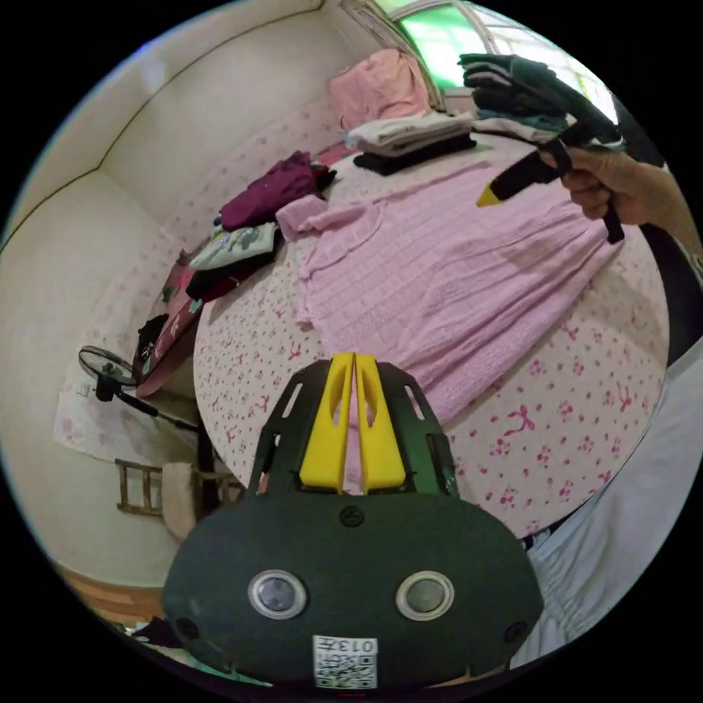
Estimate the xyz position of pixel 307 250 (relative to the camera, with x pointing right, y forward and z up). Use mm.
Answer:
(-116, 465, 264)

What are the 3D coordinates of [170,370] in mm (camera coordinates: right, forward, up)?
(-1347, 1159, -104)

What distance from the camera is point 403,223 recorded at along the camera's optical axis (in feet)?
1.13

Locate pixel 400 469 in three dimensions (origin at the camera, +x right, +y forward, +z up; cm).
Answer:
(1.6, 6.4, -3.8)

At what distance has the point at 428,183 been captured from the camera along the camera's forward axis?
37.3 centimetres

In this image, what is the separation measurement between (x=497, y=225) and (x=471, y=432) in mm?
335

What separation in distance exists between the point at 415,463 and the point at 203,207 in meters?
3.34

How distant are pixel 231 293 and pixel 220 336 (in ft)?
0.54

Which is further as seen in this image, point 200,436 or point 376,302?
point 200,436

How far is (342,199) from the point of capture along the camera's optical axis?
528 mm

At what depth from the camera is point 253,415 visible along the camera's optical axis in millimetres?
320

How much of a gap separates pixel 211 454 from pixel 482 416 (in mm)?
2179

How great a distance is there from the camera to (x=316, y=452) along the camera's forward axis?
68 mm

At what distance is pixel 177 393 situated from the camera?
149.9 centimetres

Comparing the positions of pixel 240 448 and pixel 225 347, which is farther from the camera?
pixel 225 347

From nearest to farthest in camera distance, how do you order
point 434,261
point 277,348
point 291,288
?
point 434,261
point 277,348
point 291,288

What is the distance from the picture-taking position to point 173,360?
1117mm

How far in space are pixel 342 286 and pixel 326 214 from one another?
9.20 inches

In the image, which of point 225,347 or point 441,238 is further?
point 225,347

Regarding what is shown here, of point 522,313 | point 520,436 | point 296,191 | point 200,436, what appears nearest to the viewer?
point 520,436

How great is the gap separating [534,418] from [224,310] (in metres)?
0.72

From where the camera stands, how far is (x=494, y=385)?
191 millimetres

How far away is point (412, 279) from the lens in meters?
0.29
